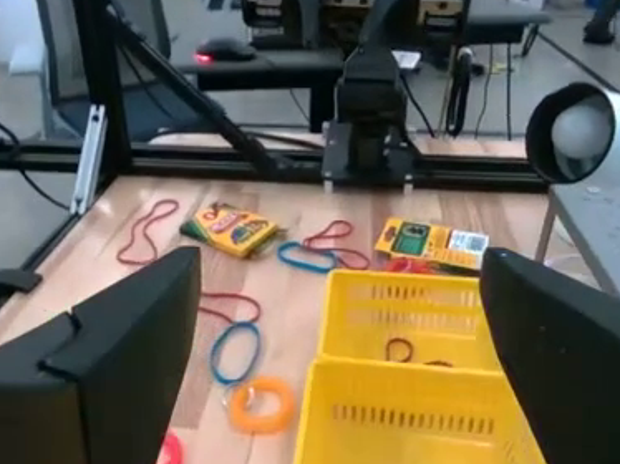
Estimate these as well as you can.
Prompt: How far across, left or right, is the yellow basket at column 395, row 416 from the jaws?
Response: 6.6 cm right

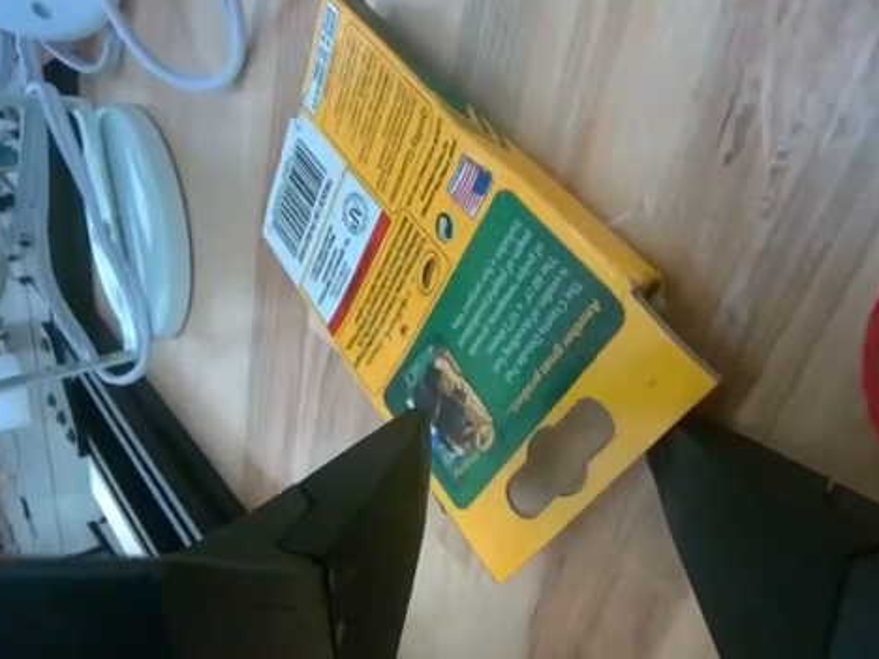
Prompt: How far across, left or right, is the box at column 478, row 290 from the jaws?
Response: 1.4 cm left

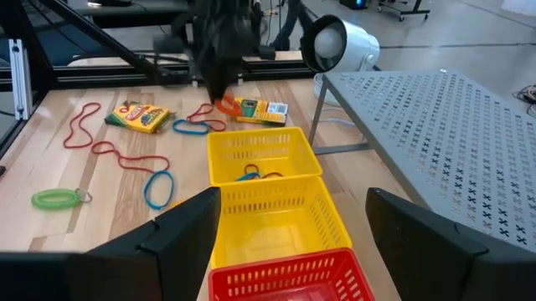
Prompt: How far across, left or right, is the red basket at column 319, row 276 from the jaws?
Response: 4.7 cm right

